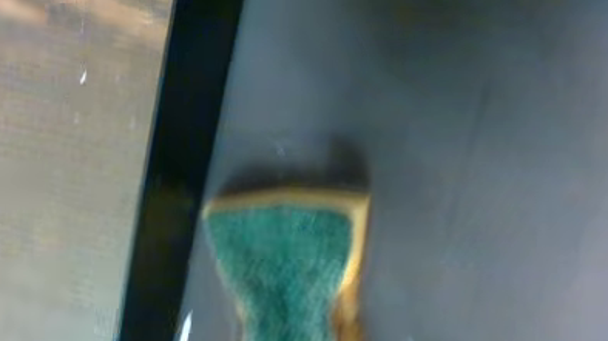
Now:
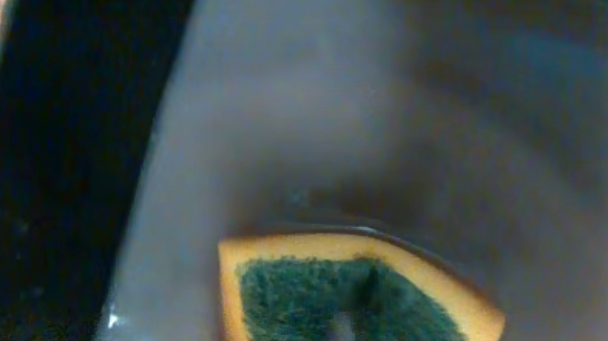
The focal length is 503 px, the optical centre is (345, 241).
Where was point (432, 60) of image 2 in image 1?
[394, 15]
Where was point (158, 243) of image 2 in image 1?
[236, 138]
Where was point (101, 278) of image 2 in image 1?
[205, 160]
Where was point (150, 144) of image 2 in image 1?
[227, 78]
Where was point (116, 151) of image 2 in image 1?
[212, 83]
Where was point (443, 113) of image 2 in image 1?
[402, 48]
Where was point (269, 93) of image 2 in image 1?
[296, 42]
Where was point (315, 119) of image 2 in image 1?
[325, 56]
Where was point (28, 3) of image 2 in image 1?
[180, 7]
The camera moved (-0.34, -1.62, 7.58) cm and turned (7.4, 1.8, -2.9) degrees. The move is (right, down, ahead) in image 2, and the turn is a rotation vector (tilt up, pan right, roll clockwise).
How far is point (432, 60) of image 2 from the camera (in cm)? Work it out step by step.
Same point in image 1: (394, 15)
Lens distortion: small
Corrected for the turn = (394, 15) rotated by (-7.4, -1.8, 2.9) degrees = (385, 92)
Parallax in x = 385 - 432 = -47 px
Pixels from centre = 385 - 345 = 40 px
Depth = (focal length * move right - pixels from centre * move ahead) / parallax = (503 * (-0.34) - 40 * 7.58) / (-47) = (-171.02 - 303.2) / (-47) = -474.22 / (-47) = 10.1 cm
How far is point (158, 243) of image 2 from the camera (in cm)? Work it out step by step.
Same point in image 1: (236, 138)
Lens distortion: small
Corrected for the turn = (236, 138) rotated by (-7.4, -1.8, 2.9) degrees = (225, 198)
Parallax in x = 225 - 158 = 67 px
Pixels from centre = 225 - 345 = -120 px
Depth = (focal length * move right - pixels from centre * move ahead) / parallax = (503 * (-0.34) - (-120) * 7.58) / 67 = (-171.02 - (-909.6)) / 67 = 738.58 / 67 = 11.0 cm
